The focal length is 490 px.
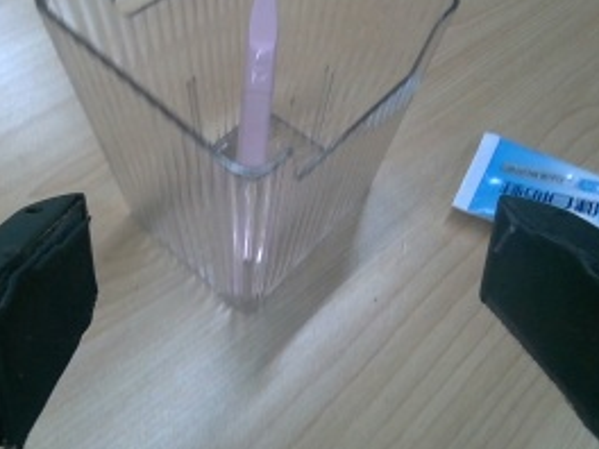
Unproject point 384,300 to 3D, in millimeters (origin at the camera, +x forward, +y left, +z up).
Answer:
(225, -38, -34)

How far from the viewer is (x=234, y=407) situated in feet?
0.64

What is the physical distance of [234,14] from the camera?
0.695 ft

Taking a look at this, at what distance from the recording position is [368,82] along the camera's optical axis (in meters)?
0.22

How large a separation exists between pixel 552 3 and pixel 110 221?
33.6cm

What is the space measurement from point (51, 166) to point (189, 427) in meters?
0.15

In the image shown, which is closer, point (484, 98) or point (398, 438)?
point (398, 438)

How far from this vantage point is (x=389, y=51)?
204 millimetres

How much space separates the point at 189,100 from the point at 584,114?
0.760 ft

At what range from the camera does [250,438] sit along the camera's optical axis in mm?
188

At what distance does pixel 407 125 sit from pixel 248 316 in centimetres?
14.5

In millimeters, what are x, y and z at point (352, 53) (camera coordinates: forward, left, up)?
(217, -23, 74)

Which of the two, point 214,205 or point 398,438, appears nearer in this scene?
point 214,205

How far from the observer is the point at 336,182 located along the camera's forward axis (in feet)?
0.62

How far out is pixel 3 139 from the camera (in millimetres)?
251

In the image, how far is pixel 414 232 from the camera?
0.25 meters

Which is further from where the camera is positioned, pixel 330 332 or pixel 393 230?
pixel 393 230

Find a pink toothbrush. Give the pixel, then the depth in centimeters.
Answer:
(255,73), 20.2 centimeters

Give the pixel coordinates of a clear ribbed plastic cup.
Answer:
[255,105]
